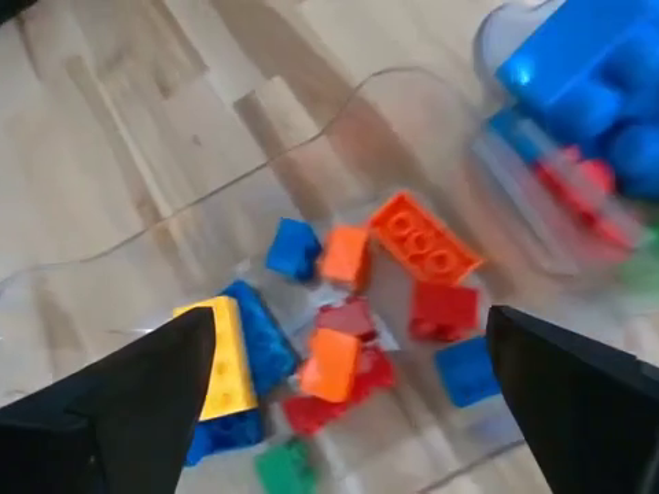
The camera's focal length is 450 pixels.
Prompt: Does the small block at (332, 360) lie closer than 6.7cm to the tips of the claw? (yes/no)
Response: no

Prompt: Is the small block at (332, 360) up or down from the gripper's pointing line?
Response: down

